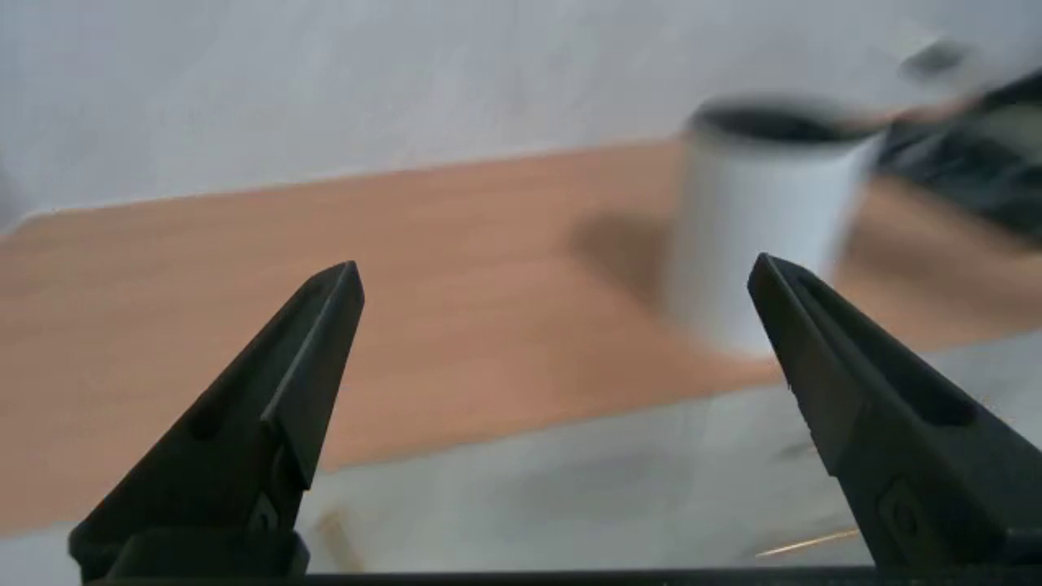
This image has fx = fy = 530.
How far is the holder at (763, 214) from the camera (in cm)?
47.6
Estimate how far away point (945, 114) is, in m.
1.043
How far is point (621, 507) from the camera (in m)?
0.609
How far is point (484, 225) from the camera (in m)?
0.731
